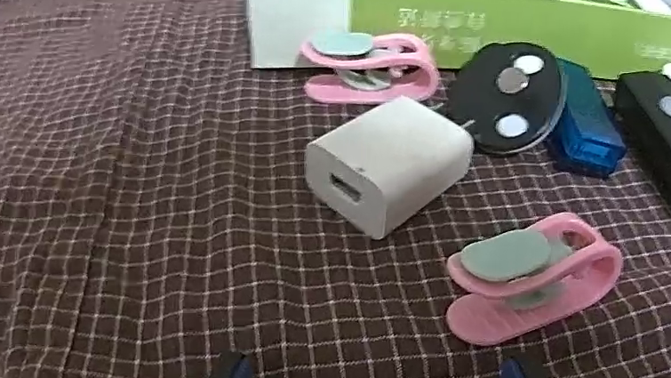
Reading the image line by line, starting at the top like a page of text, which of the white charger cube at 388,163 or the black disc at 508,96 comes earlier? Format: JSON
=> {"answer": "the black disc"}
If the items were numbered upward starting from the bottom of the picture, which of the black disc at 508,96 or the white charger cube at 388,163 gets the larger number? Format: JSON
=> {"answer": "the black disc"}
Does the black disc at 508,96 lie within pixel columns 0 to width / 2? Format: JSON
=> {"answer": "no"}
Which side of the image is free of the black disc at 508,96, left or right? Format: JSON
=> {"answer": "left"}
